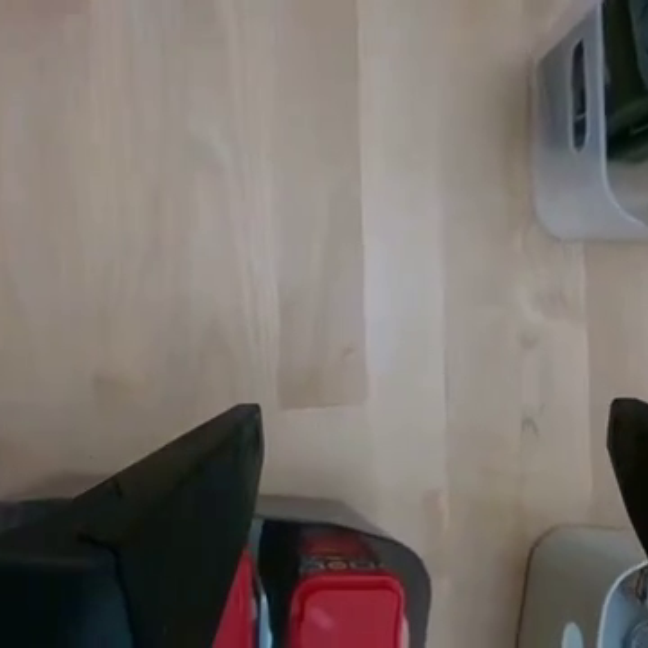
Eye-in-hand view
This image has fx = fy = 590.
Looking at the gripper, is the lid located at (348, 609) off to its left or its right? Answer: left
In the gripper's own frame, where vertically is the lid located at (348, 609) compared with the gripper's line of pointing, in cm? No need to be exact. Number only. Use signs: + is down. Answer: 13
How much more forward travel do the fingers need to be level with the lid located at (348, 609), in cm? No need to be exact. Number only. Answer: 8
